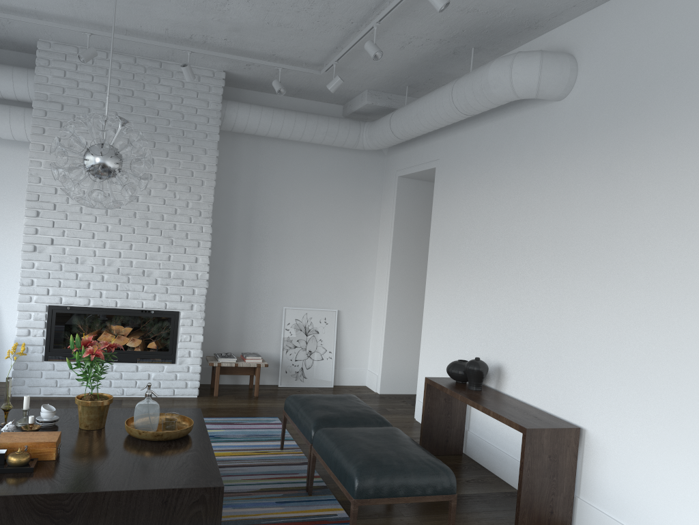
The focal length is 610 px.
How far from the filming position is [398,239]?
6793mm

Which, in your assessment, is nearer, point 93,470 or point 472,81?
point 93,470

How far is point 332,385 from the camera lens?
6.92m

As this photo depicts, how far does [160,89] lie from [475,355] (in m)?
3.79

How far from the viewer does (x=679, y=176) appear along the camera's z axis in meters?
3.13

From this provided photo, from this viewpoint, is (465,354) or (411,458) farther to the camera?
(465,354)

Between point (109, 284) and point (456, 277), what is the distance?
10.5ft

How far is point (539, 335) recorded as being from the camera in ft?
13.6

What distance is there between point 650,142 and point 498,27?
1.52 m

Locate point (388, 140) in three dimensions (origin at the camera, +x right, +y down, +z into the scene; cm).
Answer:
(40, -123, 611)

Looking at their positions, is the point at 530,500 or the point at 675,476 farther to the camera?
the point at 530,500

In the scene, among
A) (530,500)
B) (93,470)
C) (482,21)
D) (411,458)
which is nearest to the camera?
(93,470)

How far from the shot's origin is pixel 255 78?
6139 millimetres

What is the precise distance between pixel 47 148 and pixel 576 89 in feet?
14.7

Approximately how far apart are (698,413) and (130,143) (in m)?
3.26

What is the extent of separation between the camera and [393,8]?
394 centimetres

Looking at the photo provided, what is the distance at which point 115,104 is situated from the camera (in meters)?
5.63

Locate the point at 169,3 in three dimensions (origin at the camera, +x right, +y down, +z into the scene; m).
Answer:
(-1.29, -1.86, 4.35)

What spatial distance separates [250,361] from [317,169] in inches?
89.0

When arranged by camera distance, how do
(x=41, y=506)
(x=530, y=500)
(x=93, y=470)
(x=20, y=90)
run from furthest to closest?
(x=20, y=90) > (x=530, y=500) > (x=93, y=470) > (x=41, y=506)

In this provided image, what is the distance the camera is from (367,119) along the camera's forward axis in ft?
22.7

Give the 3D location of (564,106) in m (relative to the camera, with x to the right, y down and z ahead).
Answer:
(1.44, -1.04, 4.06)

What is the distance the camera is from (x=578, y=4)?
3816 mm
